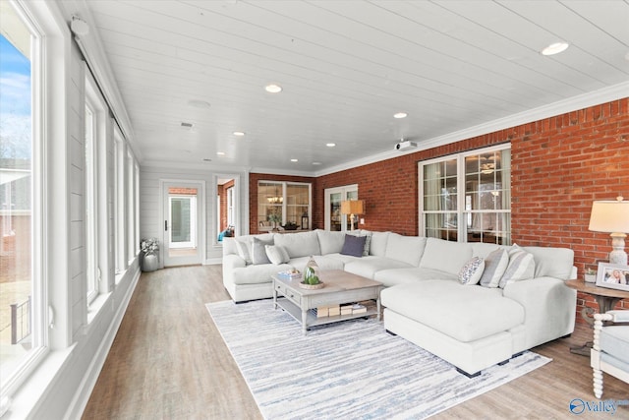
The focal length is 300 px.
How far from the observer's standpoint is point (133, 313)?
12.6ft

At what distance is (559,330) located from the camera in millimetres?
2896

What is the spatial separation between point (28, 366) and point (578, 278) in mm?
4413

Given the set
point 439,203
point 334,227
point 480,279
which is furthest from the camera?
point 334,227

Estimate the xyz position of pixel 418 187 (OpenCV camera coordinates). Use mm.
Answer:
(1850, -403, 5410)

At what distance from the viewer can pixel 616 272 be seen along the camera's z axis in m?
2.56

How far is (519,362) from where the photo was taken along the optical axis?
2549mm

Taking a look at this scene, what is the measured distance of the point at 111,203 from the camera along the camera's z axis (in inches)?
123

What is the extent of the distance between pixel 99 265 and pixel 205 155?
3.87m

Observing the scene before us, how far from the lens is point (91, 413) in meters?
1.91

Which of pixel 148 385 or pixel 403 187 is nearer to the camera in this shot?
pixel 148 385

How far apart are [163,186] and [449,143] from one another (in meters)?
6.17

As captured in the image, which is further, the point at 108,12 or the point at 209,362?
the point at 209,362

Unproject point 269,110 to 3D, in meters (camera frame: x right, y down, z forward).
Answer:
(-0.53, -1.18, 3.62)

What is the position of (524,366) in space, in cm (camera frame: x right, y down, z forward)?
(172, 128, 248)

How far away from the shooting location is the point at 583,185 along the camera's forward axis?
127 inches

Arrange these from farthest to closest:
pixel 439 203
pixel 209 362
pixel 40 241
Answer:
1. pixel 439 203
2. pixel 209 362
3. pixel 40 241

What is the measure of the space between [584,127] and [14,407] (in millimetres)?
4830

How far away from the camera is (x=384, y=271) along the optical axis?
407 centimetres

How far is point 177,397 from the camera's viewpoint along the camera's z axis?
81.9 inches

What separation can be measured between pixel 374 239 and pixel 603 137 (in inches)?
131

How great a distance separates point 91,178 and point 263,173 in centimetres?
543

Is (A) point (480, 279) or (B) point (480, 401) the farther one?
(A) point (480, 279)
